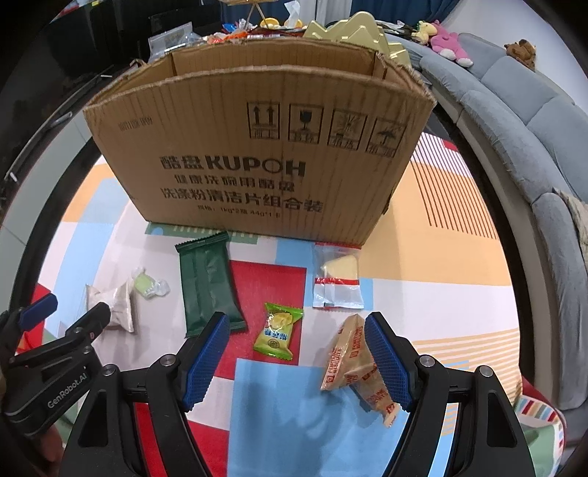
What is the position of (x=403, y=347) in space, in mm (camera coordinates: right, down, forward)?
(45, 40, 82)

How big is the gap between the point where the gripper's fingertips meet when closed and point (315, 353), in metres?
0.06

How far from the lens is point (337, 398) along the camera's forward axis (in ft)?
0.51

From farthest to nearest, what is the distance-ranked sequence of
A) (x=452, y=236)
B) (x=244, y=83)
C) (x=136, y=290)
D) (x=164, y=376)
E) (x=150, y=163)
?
(x=452, y=236)
(x=136, y=290)
(x=150, y=163)
(x=244, y=83)
(x=164, y=376)

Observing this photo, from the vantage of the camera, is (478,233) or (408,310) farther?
(478,233)

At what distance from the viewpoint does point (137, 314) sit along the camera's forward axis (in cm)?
17.6

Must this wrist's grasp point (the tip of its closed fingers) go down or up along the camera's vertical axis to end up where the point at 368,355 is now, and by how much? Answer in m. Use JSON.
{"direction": "down", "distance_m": 0.034}

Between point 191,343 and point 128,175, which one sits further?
point 128,175

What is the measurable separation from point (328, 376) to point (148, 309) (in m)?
0.17

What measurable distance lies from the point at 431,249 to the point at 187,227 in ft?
0.88

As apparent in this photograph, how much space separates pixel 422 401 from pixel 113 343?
25.3 centimetres

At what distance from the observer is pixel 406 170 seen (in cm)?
27.7

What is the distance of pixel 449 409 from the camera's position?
0.469 ft

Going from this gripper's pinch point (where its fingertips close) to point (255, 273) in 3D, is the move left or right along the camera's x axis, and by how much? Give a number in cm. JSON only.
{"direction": "left", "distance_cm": 3.8}

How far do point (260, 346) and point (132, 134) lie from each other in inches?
7.30

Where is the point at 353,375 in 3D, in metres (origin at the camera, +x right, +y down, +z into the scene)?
(0.038, 0.082, 0.133)

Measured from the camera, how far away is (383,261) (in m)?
0.21

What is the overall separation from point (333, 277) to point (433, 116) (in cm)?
47.9

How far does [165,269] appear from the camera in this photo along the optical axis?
0.20 metres

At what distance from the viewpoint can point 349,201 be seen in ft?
0.50

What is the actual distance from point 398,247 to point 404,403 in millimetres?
183

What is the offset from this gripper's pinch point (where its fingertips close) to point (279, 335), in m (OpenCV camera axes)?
(-0.014, 0.026, 0.036)

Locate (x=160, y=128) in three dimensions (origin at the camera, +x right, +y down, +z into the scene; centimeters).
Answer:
(-8.5, -7.7, 10.7)

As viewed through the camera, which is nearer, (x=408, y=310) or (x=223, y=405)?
(x=223, y=405)

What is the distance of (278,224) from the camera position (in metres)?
0.19

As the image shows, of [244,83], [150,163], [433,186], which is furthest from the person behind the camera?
[433,186]

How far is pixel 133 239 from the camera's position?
0.21m
